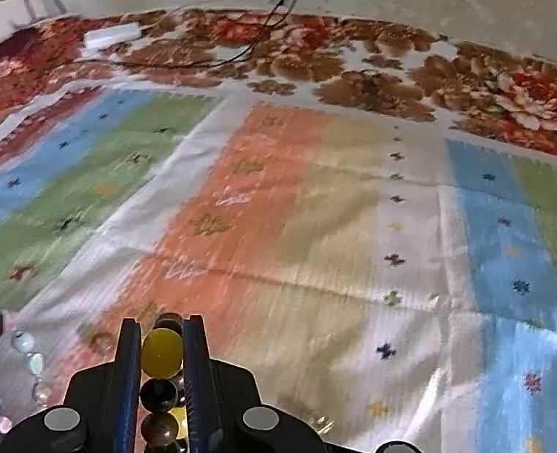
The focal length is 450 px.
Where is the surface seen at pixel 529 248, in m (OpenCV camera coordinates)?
(0.300, 0.024, 0.470)

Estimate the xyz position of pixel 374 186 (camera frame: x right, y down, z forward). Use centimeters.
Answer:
(12.1, -4.8, 55.1)

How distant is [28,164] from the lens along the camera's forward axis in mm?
547

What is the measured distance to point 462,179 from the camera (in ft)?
1.92

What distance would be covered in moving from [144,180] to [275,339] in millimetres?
279

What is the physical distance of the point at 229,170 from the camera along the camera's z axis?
22.10 inches

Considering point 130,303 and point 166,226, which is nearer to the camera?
point 130,303

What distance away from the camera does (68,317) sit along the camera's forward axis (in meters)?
0.34

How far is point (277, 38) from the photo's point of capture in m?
0.97

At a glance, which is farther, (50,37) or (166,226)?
(50,37)

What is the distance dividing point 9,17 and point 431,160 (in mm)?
1169

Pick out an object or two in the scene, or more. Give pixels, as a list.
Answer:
- pale stone-bead bracelet [6, 378]

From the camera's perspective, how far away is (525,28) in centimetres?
88.0

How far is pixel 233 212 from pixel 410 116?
429mm

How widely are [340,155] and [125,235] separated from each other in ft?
1.04

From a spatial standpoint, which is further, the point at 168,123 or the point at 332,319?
the point at 168,123

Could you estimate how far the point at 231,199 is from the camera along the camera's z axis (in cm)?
51.1

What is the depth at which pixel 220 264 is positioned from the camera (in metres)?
0.42
